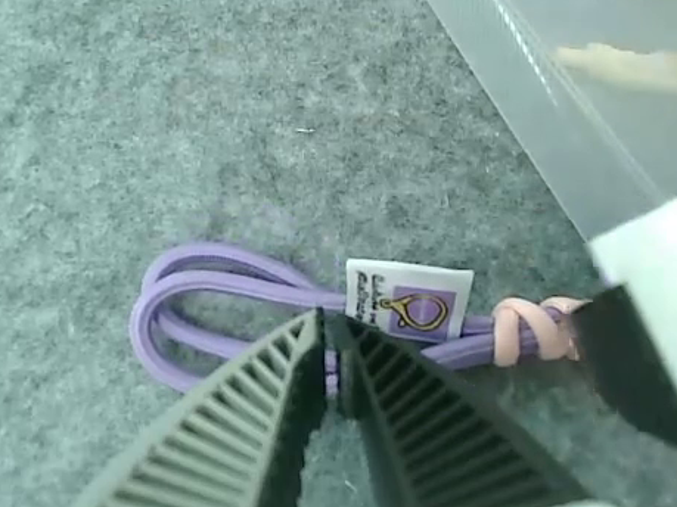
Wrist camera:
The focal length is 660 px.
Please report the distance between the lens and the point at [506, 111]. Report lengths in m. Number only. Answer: 0.198
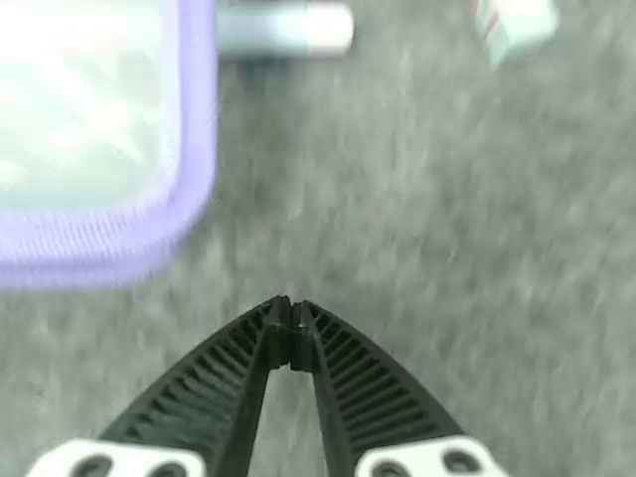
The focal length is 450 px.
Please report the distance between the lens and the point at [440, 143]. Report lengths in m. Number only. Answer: 0.148
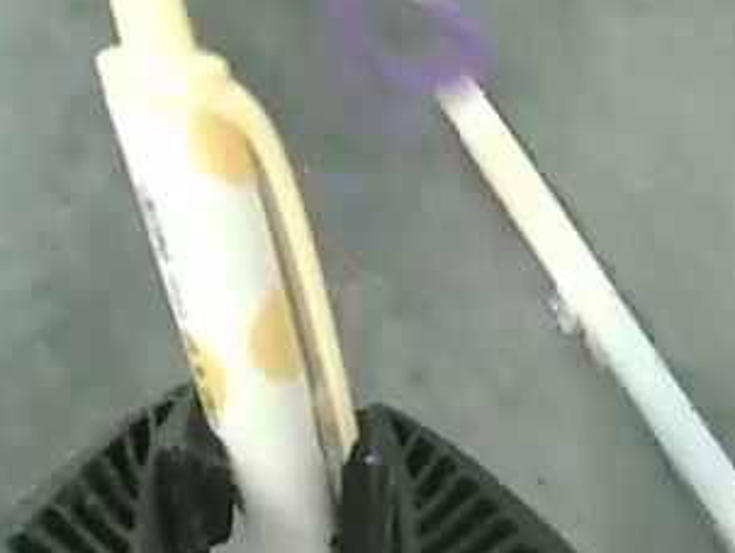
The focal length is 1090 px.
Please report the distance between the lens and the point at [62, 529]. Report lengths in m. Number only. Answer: 0.105
